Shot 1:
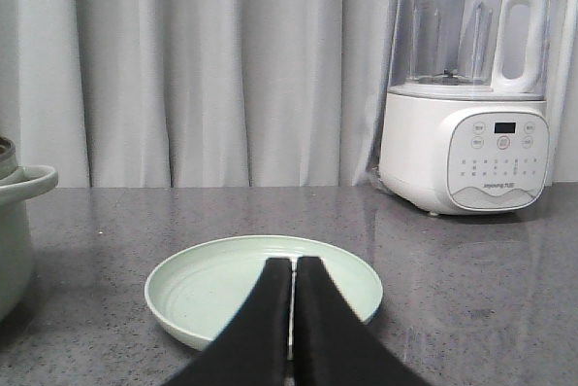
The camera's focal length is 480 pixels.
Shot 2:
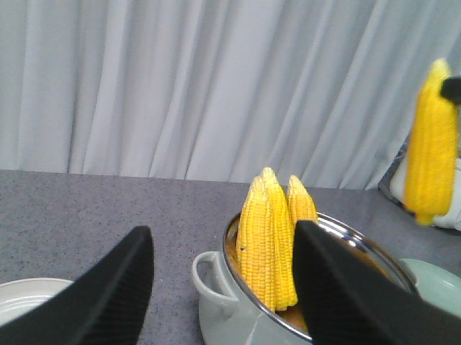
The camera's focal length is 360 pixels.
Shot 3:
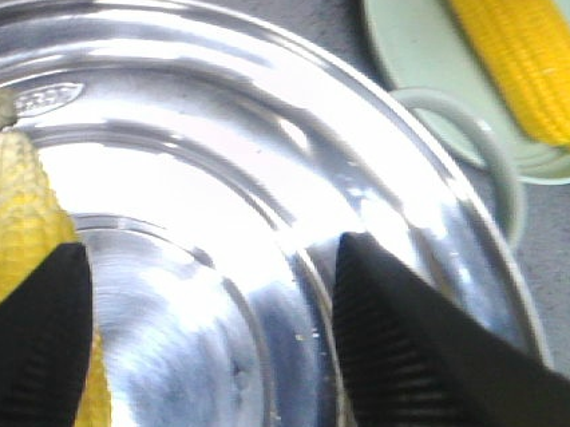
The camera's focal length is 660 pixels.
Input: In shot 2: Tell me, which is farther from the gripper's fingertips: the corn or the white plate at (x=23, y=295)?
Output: white plate
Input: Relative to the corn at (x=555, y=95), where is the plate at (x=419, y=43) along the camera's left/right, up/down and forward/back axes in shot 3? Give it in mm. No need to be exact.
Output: 71 to the left; 33 up; 23 forward
